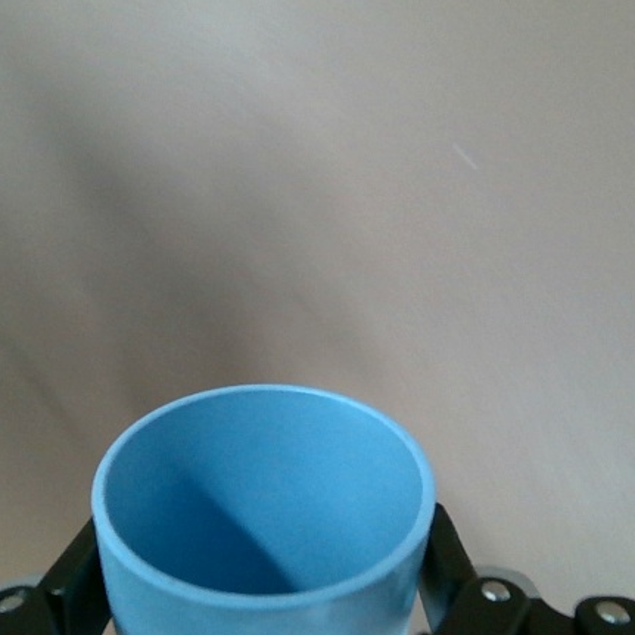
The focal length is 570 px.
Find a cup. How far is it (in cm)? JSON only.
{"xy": [264, 511], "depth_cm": 16.9}
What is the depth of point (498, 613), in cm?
10.2
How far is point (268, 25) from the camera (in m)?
0.295
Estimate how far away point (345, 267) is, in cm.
29.3
